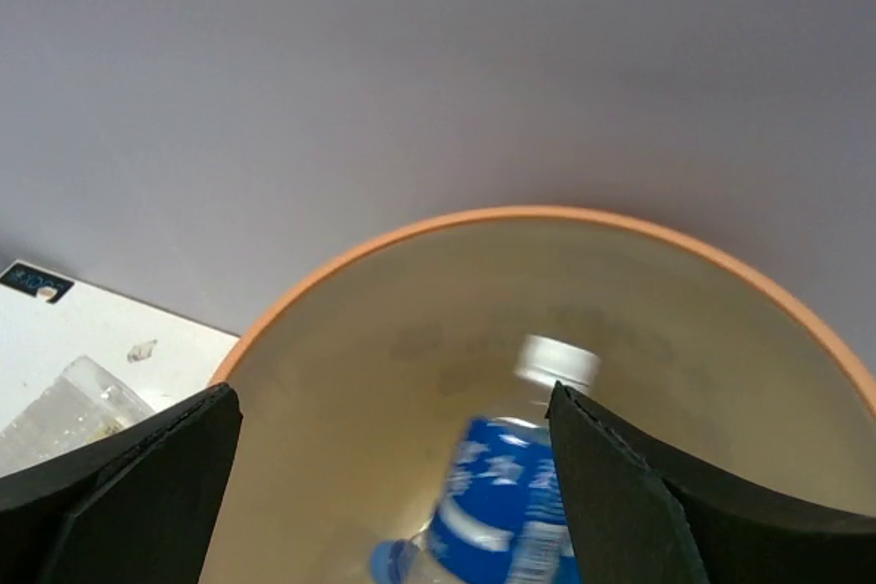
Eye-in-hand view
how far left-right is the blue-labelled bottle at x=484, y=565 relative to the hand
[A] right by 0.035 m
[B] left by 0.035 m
[A]
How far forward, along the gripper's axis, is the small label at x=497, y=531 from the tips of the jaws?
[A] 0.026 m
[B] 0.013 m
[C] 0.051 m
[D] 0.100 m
[B]
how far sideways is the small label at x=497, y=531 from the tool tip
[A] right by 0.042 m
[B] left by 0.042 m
[A]
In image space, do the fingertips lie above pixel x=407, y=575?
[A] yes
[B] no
[A]
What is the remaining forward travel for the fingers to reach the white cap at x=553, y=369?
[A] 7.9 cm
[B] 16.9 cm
[A]
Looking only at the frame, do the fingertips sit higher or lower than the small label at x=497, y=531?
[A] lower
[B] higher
[B]
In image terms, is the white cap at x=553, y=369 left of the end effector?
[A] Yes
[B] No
[B]
